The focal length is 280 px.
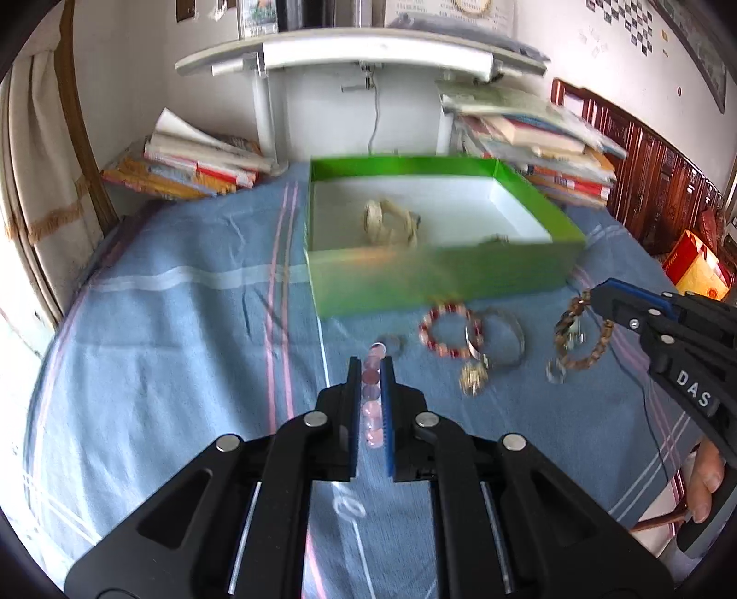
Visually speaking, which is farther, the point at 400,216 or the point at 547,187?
the point at 547,187

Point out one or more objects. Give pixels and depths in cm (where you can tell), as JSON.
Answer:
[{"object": "blue cloth", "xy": [184, 369], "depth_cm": 20.7}, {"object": "pink bracelet", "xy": [372, 401]}]

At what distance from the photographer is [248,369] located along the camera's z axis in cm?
21.2

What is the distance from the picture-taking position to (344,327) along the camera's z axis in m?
0.245

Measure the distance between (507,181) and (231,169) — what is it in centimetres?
42.8

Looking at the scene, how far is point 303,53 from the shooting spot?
19.8cm

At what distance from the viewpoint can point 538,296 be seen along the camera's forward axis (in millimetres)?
271

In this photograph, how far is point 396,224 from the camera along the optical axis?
33.4 centimetres

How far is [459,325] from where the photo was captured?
0.247m

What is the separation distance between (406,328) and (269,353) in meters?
0.120

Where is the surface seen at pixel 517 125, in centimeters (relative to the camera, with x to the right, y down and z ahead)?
(21.3, -23.9, 31.2)

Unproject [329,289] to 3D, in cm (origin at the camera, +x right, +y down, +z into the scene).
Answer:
(-3.0, -0.2, 22.1)

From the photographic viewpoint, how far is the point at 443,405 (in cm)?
19.6

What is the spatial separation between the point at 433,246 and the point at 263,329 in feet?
0.530

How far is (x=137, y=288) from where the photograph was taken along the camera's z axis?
27.3 centimetres

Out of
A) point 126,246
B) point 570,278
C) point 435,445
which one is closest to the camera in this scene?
point 435,445

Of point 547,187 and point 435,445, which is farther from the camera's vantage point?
point 547,187

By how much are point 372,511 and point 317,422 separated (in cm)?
12.8
